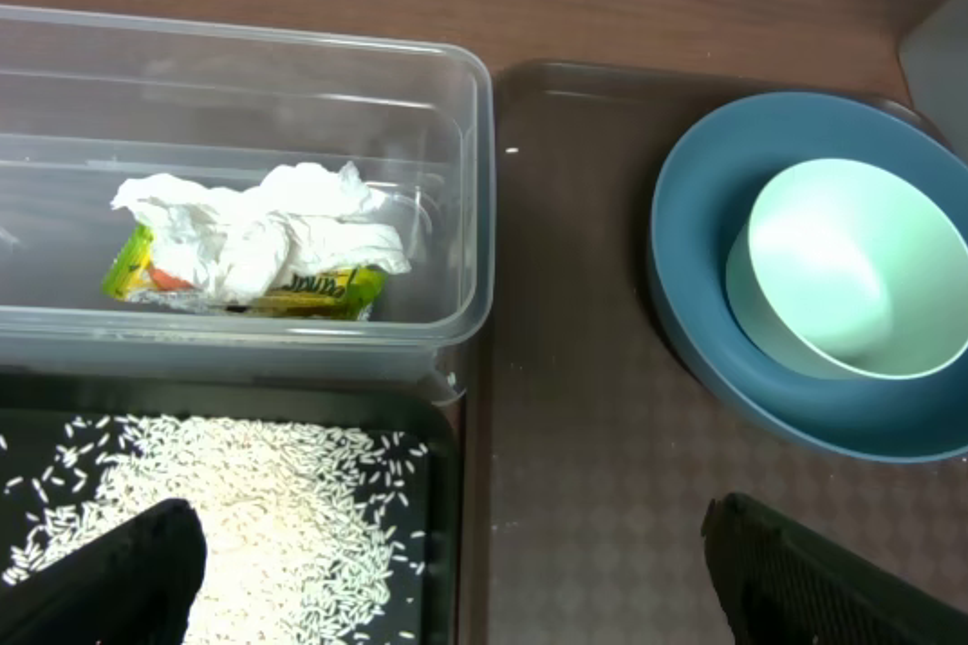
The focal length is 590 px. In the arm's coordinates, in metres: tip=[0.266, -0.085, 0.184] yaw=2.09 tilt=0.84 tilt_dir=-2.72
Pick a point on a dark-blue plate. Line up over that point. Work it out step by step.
Dark-blue plate: pixel (918, 420)
Going straight down, the gripper lands at: (403, 542)
Offset right in the picture ≈ 0.249 m
Offset up in the picture ≈ 0.057 m
Picture right, in the arm's axes = (cos(yaw), sin(yaw)) = (cos(2.09), sin(2.09)) = (-0.496, 0.868)
Picture up, in the arm's axes = (-sin(yaw), cos(yaw)) = (-0.868, -0.496)
Move = offset right * picture right + offset up * picture up = 0.249 * (-0.496, 0.868) + 0.057 * (-0.868, -0.496) = (-0.173, 0.188) m
Goal = tip + move = (0.266, -0.085) + (-0.173, 0.188) = (0.093, 0.103) m
Length of the move = sqrt((-0.173)^2 + 0.188^2) = 0.255 m
Already lined up (within 0.02 m)? 0.255 >= 0.02, so no
